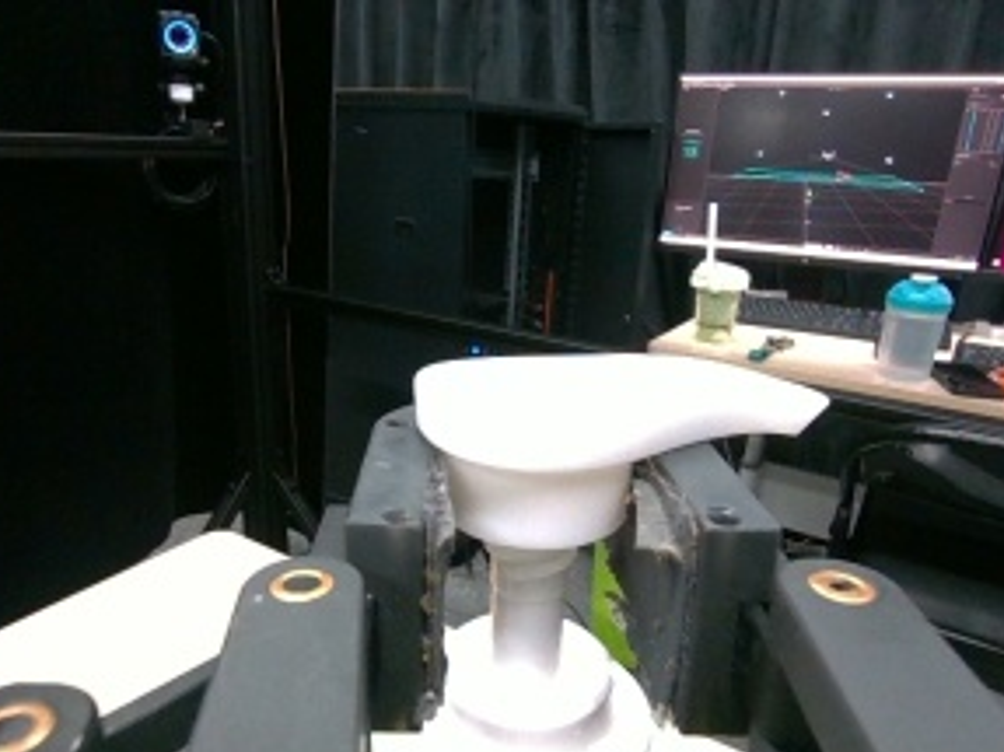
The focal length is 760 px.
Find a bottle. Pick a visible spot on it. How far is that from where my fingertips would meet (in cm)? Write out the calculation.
Where the fingertips would meet: at (524, 463), depth ≈ 11.2 cm
Bottle: at (921, 302), depth ≈ 111.6 cm
Ahead = object depth - fingertip depth = 111.6 - 11.2 = 100.4 cm
Right of the fingertips ≈ 66.7 cm
Down from the fingertips ≈ -17.9 cm
Straight-line distance = √(ahead² + right² + down²) = √(100.4² + 66.7² + (-17.9)²) = 121.9 cm
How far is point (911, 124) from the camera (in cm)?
138.6
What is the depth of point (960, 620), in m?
1.141
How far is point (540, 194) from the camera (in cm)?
218.1
